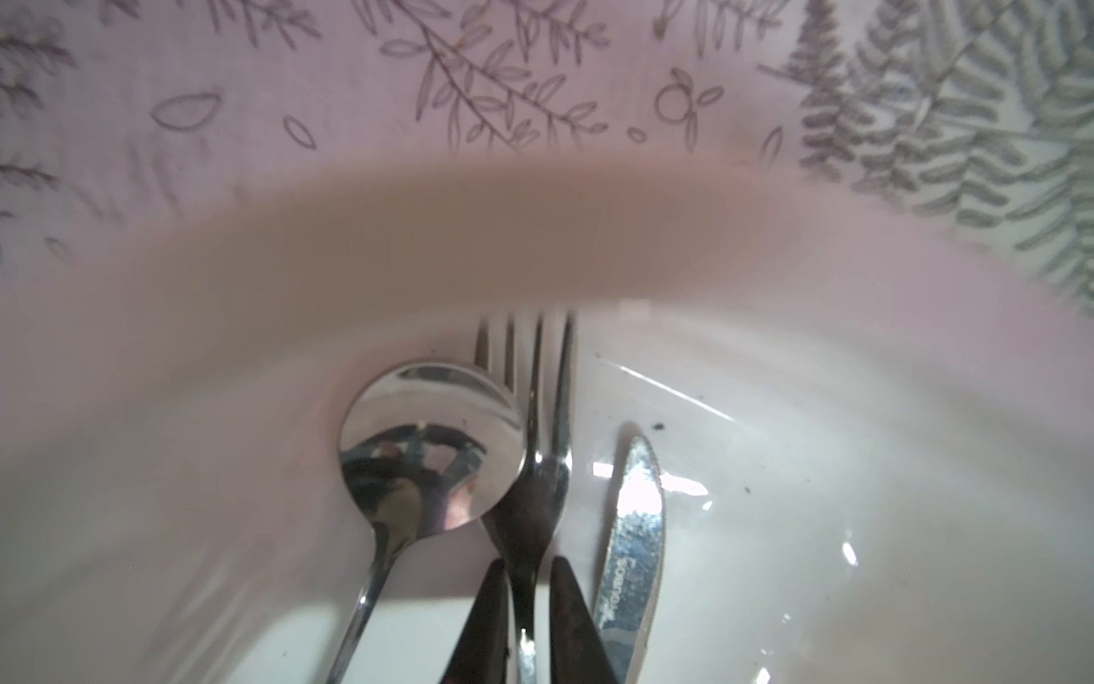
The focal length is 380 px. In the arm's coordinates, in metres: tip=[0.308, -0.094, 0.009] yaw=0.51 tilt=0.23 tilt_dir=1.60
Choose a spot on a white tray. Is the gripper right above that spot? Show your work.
White tray: pixel (830, 503)
Where the gripper would land: (528, 579)
Gap right in the image ≈ 0.081 m
Gap up in the image ≈ 0.013 m
Image right, in the arm's axes = (cos(yaw), sin(yaw)) = (cos(0.51), sin(0.51)) = (0.873, 0.488)
Image up, in the arm's axes = (-sin(yaw), cos(yaw)) = (-0.488, 0.873)
Move = gap right × image right + gap up × image up = 0.081 × (0.873, 0.488) + 0.013 × (-0.488, 0.873) = (0.064, 0.051) m
New position = tip + move = (0.308, -0.094) + (0.064, 0.051) = (0.372, -0.043) m
Length of the move = √(0.064² + 0.051²) = 0.082 m
Lined up (within 0.02 m)? 0.082 ≥ 0.02, so no
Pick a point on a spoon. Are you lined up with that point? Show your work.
Spoon: pixel (431, 451)
Where the gripper would land: (528, 579)
Gap right in the image ≈ -0.021 m
Gap up in the image ≈ 0.035 m
Image right, in the arm's axes = (cos(yaw), sin(yaw)) = (cos(0.51), sin(0.51)) = (0.873, 0.488)
Image up, in the arm's axes = (-sin(yaw), cos(yaw)) = (-0.488, 0.873)
Move = gap right × image right + gap up × image up = -0.021 × (0.873, 0.488) + 0.035 × (-0.488, 0.873) = (-0.035, 0.020) m
New position = tip + move = (0.308, -0.094) + (-0.035, 0.020) = (0.273, -0.074) m
Length of the move = √((-0.035)² + 0.020²) = 0.040 m
Lined up (within 0.02 m)? 0.040 ≥ 0.02, so no
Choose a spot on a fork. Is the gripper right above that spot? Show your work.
Fork: pixel (534, 502)
Where the gripper would land: (528, 579)
Gap right in the image ≈ 0.001 m
Gap up in the image ≈ 0.021 m
Image right, in the arm's axes = (cos(yaw), sin(yaw)) = (cos(0.51), sin(0.51)) = (0.873, 0.488)
Image up, in the arm's axes = (-sin(yaw), cos(yaw)) = (-0.488, 0.873)
Move = gap right × image right + gap up × image up = 0.001 × (0.873, 0.488) + 0.021 × (-0.488, 0.873) = (-0.009, 0.019) m
New position = tip + move = (0.308, -0.094) + (-0.009, 0.019) = (0.299, -0.075) m
Length of the move = √((-0.009)² + 0.019²) = 0.021 m
Lined up (within 0.02 m)? 0.021 ≥ 0.02, so no
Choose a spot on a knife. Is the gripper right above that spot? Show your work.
Knife: pixel (633, 534)
Where the gripper would land: (528, 579)
Gap right in the image ≈ 0.027 m
Gap up in the image ≈ 0.009 m
Image right, in the arm's axes = (cos(yaw), sin(yaw)) = (cos(0.51), sin(0.51)) = (0.873, 0.488)
Image up, in the arm's axes = (-sin(yaw), cos(yaw)) = (-0.488, 0.873)
Move = gap right × image right + gap up × image up = 0.027 × (0.873, 0.488) + 0.009 × (-0.488, 0.873) = (0.019, 0.021) m
New position = tip + move = (0.308, -0.094) + (0.019, 0.021) = (0.327, -0.073) m
Length of the move = √(0.019² + 0.021²) = 0.028 m
Lined up (within 0.02 m)? 0.028 ≥ 0.02, so no
